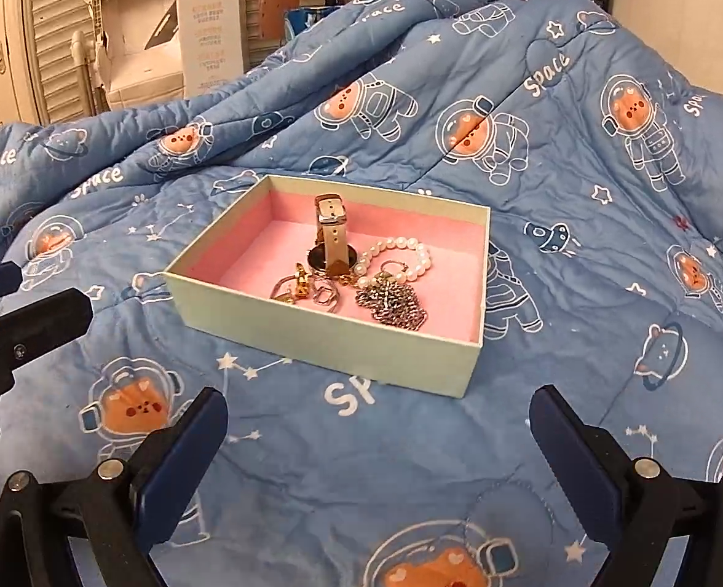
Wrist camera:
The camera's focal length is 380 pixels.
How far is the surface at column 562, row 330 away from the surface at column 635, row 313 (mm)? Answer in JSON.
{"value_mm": 76}

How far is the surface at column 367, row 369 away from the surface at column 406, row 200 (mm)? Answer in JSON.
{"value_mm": 150}

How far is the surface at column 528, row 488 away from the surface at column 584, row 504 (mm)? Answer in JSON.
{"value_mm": 123}

